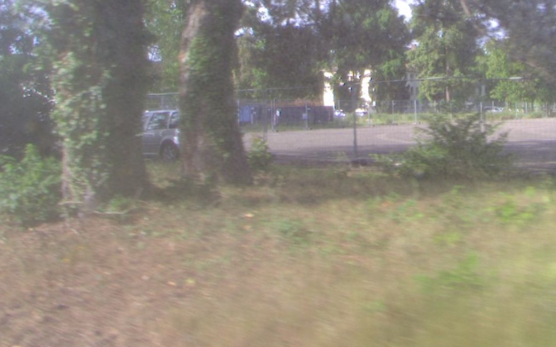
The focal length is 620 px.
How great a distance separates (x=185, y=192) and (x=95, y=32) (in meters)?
1.99

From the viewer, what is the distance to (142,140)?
727 centimetres

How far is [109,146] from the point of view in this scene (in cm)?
691

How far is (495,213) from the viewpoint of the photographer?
19.3 feet

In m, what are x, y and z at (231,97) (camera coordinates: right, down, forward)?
(-0.65, -1.06, 9.18)

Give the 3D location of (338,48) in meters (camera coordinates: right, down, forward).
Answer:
(1.82, -3.63, 18.42)

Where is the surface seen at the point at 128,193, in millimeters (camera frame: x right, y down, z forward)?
(-1549, 183, 7074)

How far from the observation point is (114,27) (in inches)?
272

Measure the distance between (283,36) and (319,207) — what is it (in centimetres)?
1022

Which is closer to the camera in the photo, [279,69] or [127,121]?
[127,121]

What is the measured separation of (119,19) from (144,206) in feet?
6.47

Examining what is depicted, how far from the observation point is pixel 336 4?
47.7ft

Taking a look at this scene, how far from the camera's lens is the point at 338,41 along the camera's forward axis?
18406 millimetres

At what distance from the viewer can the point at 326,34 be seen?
15.7 metres

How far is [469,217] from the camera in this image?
6.02 m

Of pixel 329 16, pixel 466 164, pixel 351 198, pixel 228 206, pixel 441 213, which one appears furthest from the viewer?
pixel 329 16

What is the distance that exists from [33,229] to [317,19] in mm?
9553

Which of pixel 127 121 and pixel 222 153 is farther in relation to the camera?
pixel 222 153

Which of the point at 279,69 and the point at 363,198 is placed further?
the point at 279,69

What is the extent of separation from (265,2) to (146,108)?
11.9 meters

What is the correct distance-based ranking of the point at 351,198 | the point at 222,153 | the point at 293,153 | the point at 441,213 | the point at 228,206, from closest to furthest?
1. the point at 441,213
2. the point at 228,206
3. the point at 351,198
4. the point at 222,153
5. the point at 293,153

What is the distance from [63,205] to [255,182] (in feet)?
10.4

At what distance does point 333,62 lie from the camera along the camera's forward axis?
16.4 m
